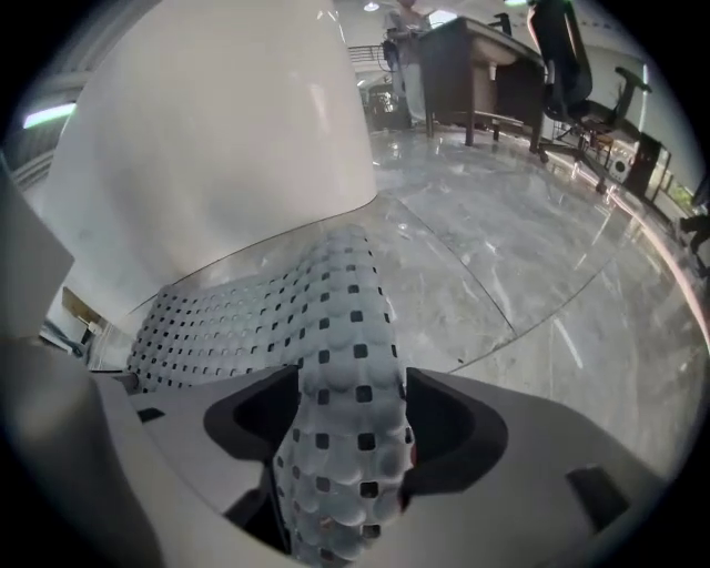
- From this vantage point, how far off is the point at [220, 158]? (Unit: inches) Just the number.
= 8.0
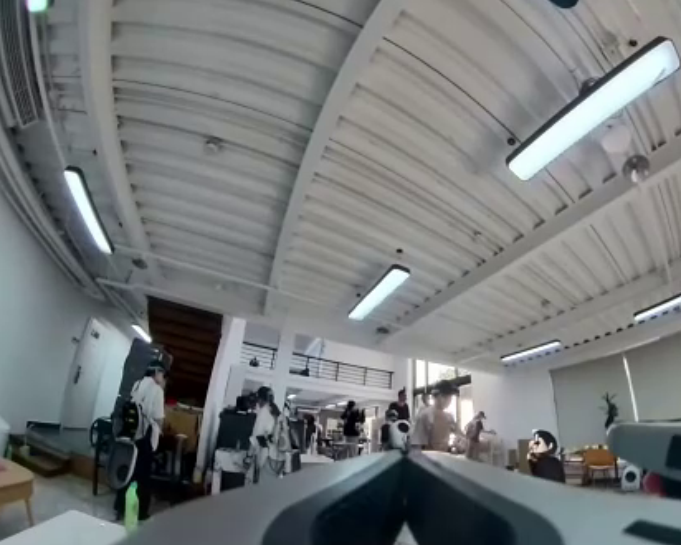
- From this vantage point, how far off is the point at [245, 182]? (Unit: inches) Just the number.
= 82.7
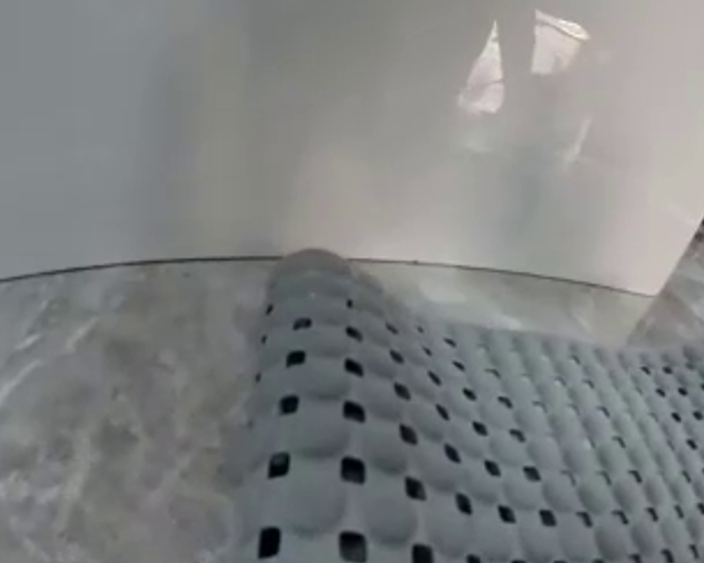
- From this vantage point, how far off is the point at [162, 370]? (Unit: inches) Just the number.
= 7.8
